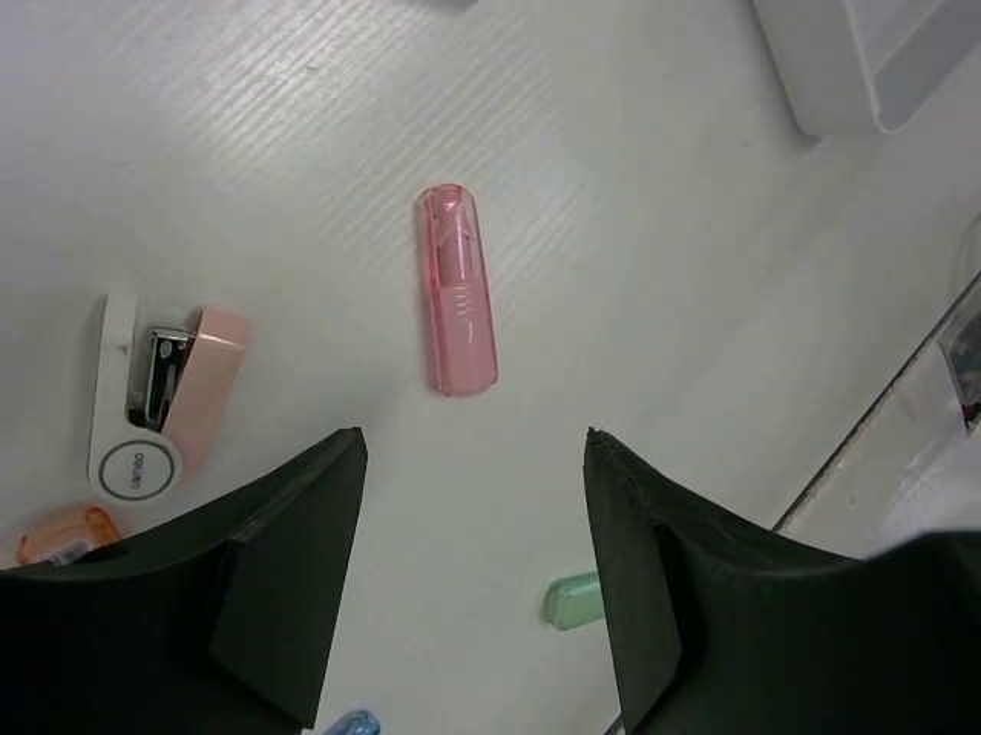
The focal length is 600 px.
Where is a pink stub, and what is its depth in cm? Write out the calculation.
Location: (457, 288)
Edges: (442, 184), (465, 395)
Apparent span = √((465 - 442)² + (395 - 184)²) = 212 px
Actual span ≈ 8.4 cm
Depth = focal length · actual span / apparent span = 600 · 8.4 / 212 = 23.8 cm
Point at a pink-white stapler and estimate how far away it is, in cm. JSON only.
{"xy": [154, 401], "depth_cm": 19.0}
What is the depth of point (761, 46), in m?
0.281
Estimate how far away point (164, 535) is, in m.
0.082
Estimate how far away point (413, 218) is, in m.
0.229
